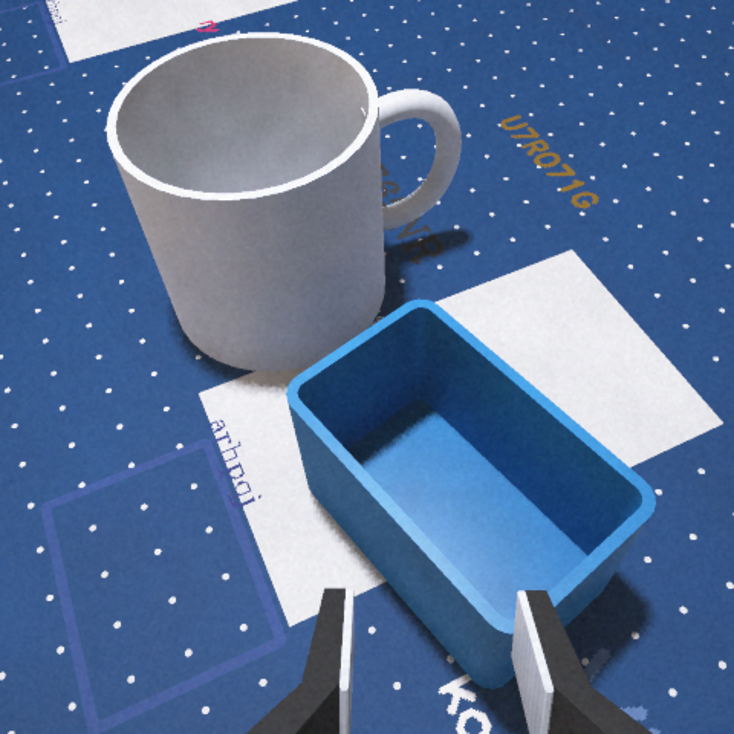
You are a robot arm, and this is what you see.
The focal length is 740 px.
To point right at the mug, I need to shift 4.1 cm to the left and 5.2 cm up.
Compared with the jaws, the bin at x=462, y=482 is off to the right.
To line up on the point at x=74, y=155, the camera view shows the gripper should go up.
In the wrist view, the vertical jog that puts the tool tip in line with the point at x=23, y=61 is 11.4 cm up.
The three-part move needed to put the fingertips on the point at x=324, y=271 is 3.0 cm to the left, 3.9 cm up and 13.5 cm forward.
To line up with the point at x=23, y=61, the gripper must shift left.
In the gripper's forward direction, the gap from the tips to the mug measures 12.0 cm.
